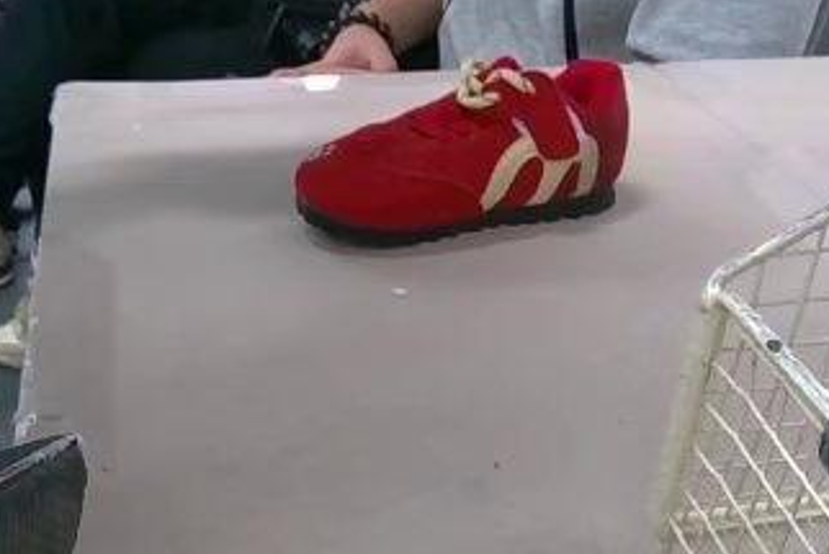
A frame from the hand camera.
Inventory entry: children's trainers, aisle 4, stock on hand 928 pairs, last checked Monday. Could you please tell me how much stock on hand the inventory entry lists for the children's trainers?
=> The entry lists 928 pairs on hand.
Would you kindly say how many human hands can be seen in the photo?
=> One human hand can be seen.
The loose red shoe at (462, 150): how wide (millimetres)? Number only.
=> 66
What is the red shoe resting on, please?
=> A pale, flat tabletop
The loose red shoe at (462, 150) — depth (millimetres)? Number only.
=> 433
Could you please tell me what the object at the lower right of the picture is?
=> A white wire basket
